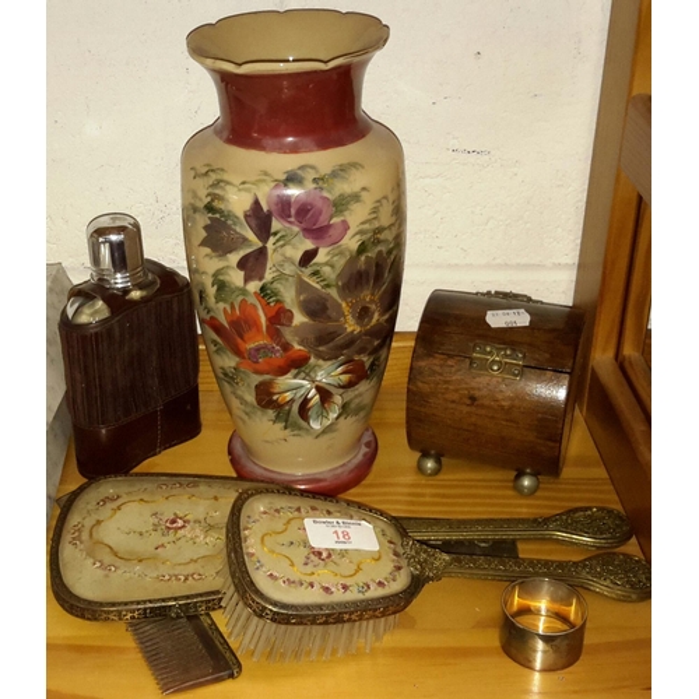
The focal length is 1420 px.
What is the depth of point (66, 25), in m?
0.882
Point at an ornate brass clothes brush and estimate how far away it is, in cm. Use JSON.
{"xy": [358, 572], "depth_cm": 76.6}
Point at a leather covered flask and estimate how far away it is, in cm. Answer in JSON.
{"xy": [129, 354], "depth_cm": 86.8}
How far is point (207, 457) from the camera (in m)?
0.929
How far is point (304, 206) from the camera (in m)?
0.782
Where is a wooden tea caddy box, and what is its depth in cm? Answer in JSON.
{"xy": [494, 383], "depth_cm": 86.5}
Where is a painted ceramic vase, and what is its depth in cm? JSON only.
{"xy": [295, 241], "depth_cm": 79.0}
